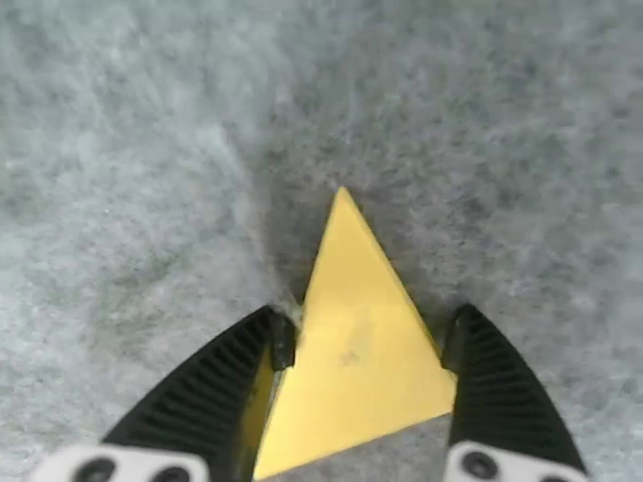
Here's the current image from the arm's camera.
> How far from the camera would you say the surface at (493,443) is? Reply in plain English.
The distance between the lens and the surface at (493,443) is 7.9 cm.
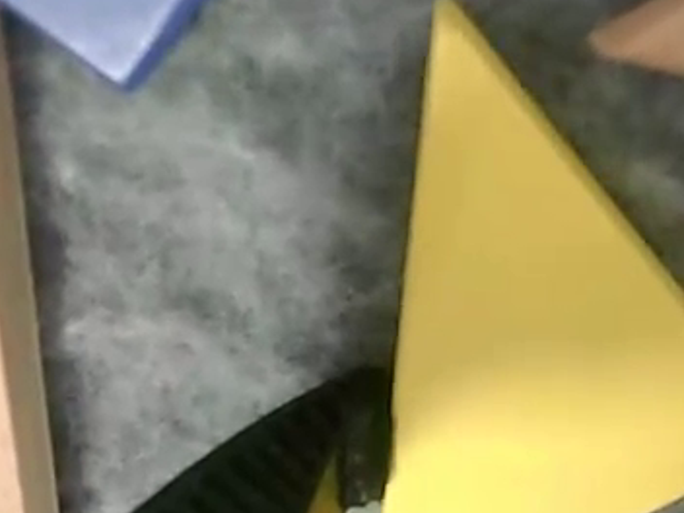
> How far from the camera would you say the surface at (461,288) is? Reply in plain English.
The distance between the lens and the surface at (461,288) is 10.1 cm.
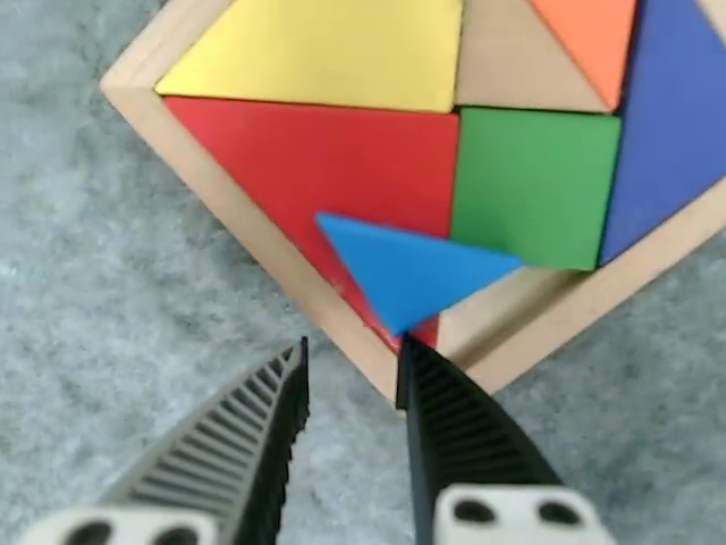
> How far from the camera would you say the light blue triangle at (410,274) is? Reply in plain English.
The distance between the lens and the light blue triangle at (410,274) is 11.7 cm.
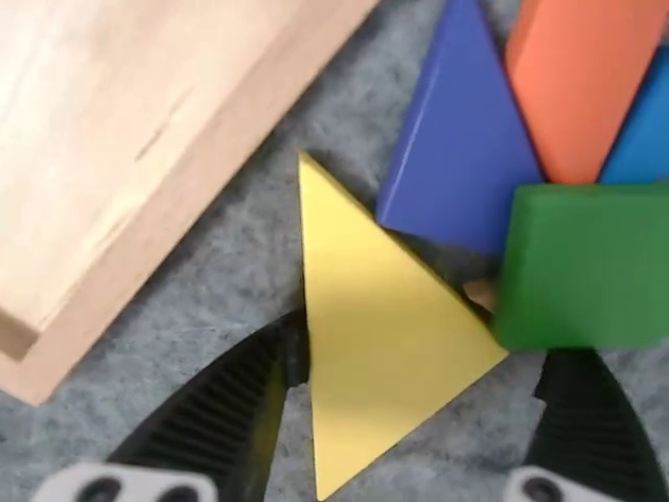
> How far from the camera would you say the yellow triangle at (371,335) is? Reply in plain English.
The distance between the lens and the yellow triangle at (371,335) is 11.1 cm.
